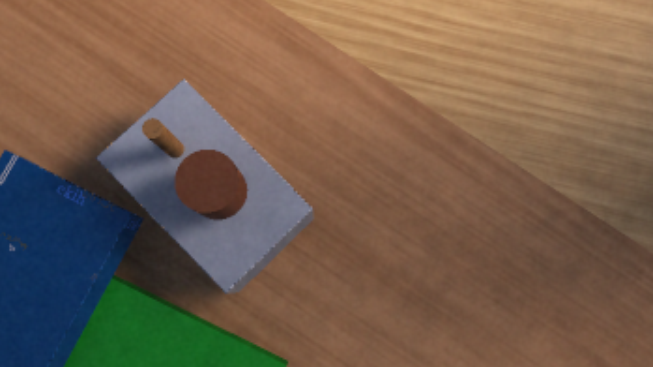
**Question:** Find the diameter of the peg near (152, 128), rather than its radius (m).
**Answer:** 0.008

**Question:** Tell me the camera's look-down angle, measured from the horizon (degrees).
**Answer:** 81

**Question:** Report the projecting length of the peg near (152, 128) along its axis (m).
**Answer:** 0.037

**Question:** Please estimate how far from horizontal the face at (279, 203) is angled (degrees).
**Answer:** 0

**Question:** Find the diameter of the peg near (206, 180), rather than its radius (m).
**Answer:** 0.025

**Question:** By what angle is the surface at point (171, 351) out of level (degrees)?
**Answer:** 0

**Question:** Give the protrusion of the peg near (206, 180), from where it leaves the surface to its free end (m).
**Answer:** 0.028

